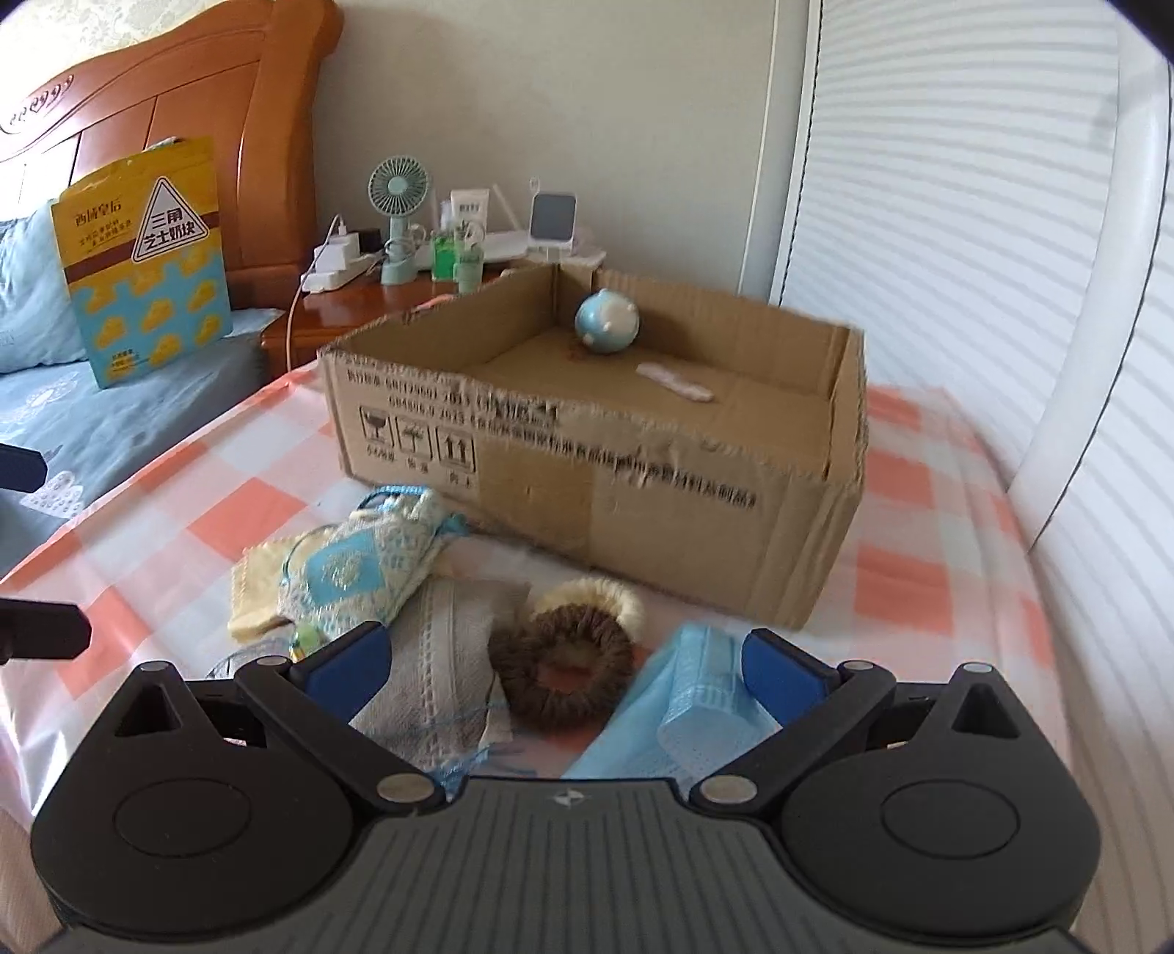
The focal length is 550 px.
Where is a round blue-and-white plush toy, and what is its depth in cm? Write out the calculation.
Pixel: (609, 319)
Edges: (585, 300), (629, 344)
Span in the image = √((629 - 585)² + (344 - 300)²) = 62 px
Physical span ≈ 4.6 cm
Distance from the camera = focal length · physical span / span in the image = 550 · 4.6 / 62 = 40.8 cm
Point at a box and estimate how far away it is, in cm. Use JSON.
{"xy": [727, 505], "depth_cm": 18.9}
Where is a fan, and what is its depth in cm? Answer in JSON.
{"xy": [397, 187], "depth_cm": 71.1}
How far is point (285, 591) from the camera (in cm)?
18.3
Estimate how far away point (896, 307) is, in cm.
54.4
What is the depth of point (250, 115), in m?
0.612
